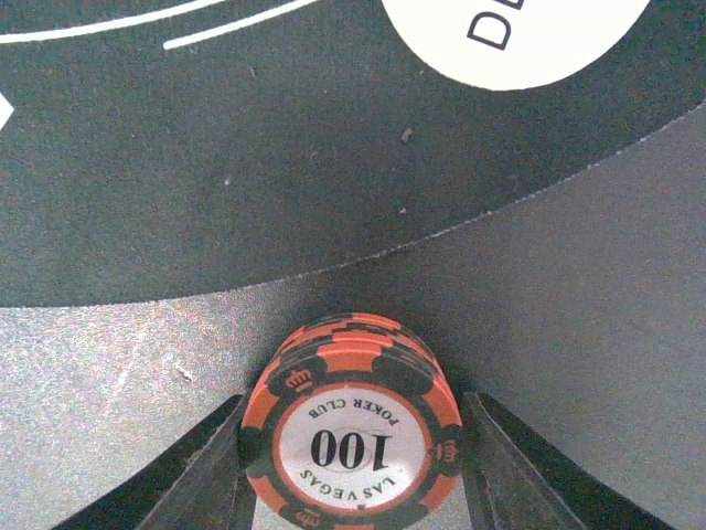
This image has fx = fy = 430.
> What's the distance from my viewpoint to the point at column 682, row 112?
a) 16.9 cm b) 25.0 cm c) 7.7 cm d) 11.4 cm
c) 7.7 cm
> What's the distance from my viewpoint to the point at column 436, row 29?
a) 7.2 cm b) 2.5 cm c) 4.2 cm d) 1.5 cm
a) 7.2 cm
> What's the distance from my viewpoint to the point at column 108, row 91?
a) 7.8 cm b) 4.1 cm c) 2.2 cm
a) 7.8 cm
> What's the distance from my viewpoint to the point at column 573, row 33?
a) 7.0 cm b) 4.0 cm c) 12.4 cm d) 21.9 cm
a) 7.0 cm
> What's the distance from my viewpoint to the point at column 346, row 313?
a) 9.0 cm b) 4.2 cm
a) 9.0 cm
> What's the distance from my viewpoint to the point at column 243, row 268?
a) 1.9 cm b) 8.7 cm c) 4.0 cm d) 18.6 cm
b) 8.7 cm
